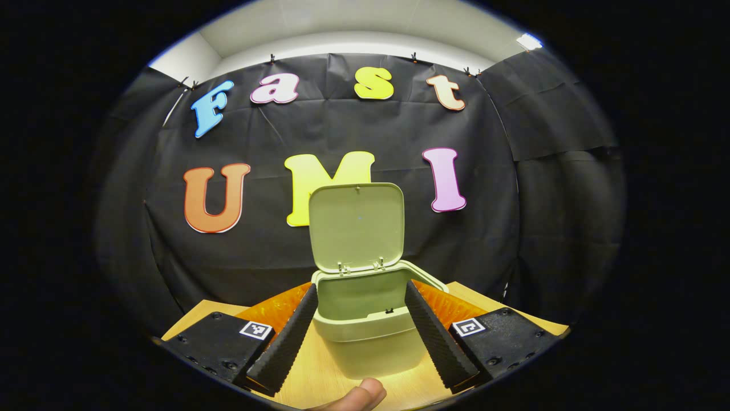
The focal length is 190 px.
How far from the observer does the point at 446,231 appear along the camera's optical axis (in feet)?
2.263

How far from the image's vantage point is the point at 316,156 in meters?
0.630

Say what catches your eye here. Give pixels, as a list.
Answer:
- green desktop bin (365, 337)

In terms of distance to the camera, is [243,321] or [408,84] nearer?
[243,321]

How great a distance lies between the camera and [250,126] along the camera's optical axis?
55.2 centimetres

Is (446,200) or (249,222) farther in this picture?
(446,200)

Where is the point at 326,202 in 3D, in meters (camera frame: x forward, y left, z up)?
(0.318, 0.064, 0.016)

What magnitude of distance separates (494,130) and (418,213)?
601 millimetres

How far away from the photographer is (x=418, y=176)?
2.303ft

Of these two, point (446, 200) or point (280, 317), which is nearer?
point (280, 317)

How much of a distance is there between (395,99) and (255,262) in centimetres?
97.3

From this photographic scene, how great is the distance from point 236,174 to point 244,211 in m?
0.159

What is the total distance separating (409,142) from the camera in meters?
0.717

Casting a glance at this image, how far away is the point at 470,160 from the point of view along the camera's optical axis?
0.659 m

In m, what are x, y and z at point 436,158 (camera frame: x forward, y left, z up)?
(0.682, -0.306, 0.240)

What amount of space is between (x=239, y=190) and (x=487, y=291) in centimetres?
115.0

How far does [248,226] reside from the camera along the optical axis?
21.10 inches

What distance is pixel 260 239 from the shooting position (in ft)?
1.782
